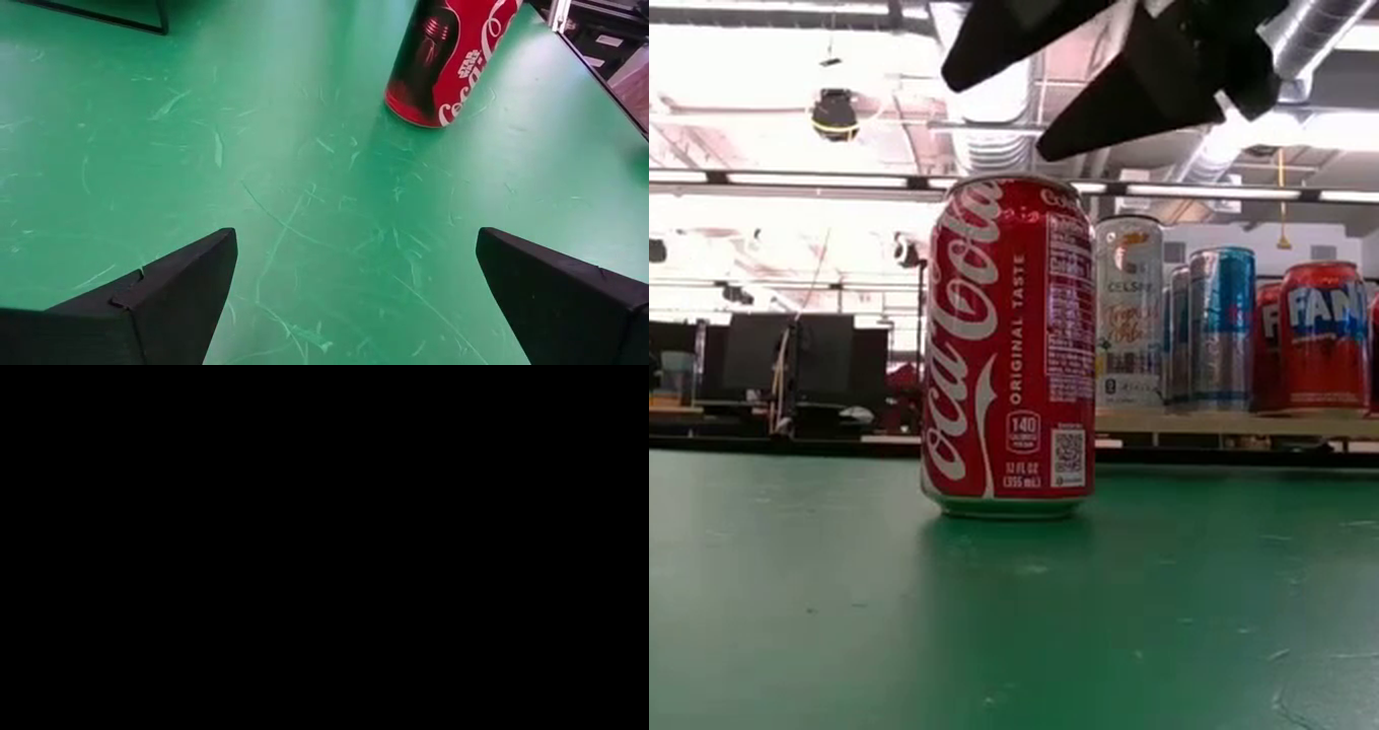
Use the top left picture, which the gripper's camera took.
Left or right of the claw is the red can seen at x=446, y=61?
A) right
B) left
A
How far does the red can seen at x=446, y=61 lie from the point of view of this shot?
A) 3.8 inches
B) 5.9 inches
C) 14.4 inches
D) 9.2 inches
D
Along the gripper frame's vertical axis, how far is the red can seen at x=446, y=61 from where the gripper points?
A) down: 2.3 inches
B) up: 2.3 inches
B
